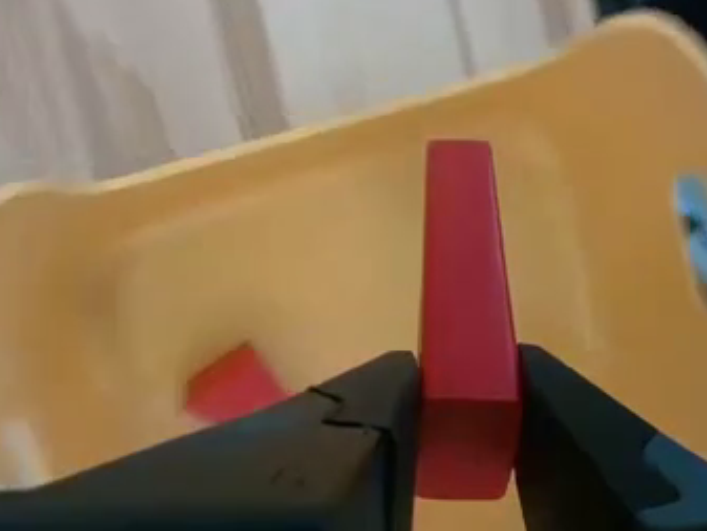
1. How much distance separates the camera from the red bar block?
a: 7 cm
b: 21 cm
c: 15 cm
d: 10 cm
d
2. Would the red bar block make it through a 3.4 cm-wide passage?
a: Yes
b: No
a
